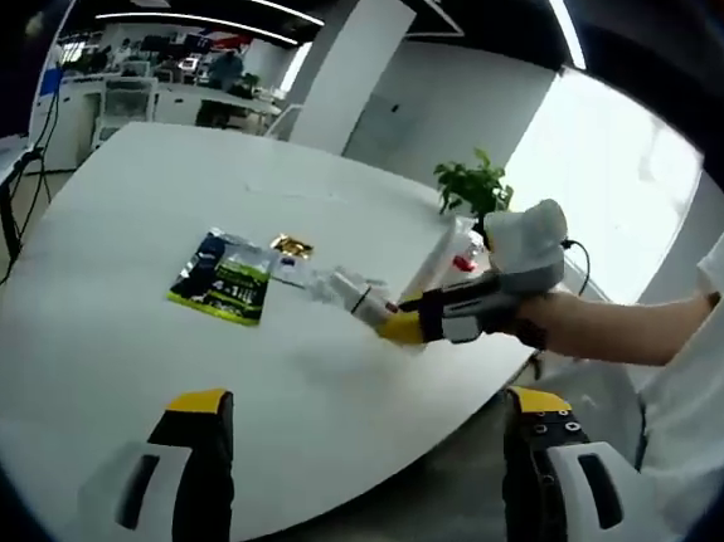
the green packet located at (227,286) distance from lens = 30.3 cm
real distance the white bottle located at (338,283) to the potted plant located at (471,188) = 91.4 cm
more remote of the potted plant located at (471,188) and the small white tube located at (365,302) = the potted plant
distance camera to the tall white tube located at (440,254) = 31.8 cm
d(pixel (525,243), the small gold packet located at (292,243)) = 36.0 cm
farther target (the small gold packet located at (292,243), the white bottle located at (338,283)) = the small gold packet
